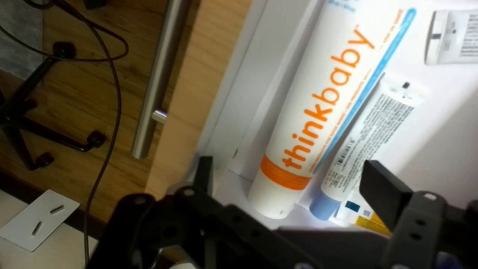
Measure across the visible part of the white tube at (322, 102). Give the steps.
Physical size ~ 4.1 cm
Opposite edges: (291, 84), (350, 119)
Size in the image = sqrt((350 - 291)**2 + (119 - 84)**2) = 69 px
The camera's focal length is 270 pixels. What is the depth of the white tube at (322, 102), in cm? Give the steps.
Depth = focal length * physical size / size in the image = 270 * 4.1 / 69 = 16.0 cm
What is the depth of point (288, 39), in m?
0.125
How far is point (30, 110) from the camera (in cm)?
122.8
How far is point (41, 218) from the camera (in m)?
1.317
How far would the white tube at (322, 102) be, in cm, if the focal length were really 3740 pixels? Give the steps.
Depth = focal length * physical size / size in the image = 3740 * 4.1 / 69 = 222.2 cm
